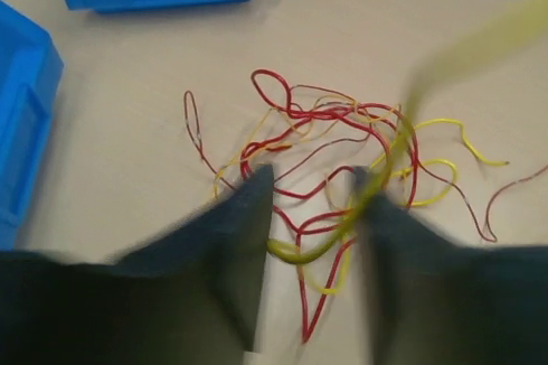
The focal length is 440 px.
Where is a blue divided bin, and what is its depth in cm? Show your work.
Location: (15, 62)
Opposite edges: (15, 12), (15, 237)
Size in the image = 237 - 12 = 225 px
Physical size ≈ 12.4 cm
Depth = focal length × physical size / size in the image = 440 × 12.4 / 225 = 24.2 cm
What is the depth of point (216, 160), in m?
0.30
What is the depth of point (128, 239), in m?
0.27
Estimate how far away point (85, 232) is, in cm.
26.5
